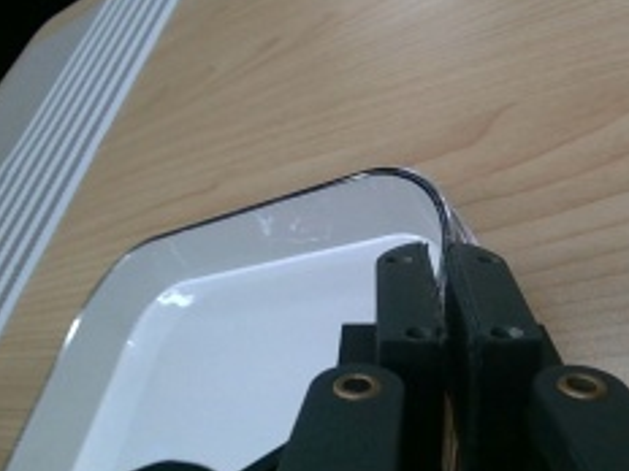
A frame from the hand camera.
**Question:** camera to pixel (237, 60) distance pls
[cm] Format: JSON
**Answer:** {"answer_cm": 32.9}

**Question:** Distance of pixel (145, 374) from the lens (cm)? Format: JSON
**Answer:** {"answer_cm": 21.3}

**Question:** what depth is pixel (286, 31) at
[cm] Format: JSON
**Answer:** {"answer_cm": 31.1}

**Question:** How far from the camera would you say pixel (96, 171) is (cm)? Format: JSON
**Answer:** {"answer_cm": 36.6}

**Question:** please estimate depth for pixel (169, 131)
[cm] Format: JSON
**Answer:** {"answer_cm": 33.2}

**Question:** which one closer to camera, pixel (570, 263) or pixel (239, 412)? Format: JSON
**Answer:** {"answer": "pixel (570, 263)"}

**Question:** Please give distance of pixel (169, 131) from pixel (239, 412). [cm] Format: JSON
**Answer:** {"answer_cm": 19.8}

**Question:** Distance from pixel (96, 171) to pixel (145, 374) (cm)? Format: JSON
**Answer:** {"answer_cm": 18.9}

